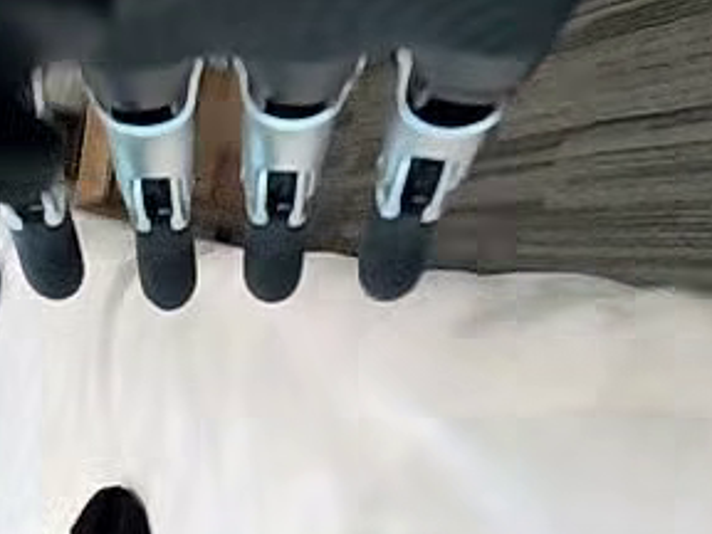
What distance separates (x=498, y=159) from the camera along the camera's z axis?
1.190 metres

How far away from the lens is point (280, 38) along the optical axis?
8.3cm

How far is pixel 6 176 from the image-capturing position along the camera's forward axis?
2.34 inches

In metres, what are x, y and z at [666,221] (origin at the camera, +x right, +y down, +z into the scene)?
(0.326, -0.040, 0.987)

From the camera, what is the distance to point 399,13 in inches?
3.34

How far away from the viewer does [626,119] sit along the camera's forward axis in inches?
41.51

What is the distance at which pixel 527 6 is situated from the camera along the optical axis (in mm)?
92

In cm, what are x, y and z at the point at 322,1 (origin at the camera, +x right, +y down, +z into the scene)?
(-0.4, -2.4, 7.9)

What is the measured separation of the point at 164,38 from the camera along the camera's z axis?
7.8 cm

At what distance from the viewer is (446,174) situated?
150mm

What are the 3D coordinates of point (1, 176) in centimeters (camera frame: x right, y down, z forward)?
(-2.7, -0.8, 5.9)

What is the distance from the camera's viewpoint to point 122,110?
128 mm

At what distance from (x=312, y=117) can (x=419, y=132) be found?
19mm
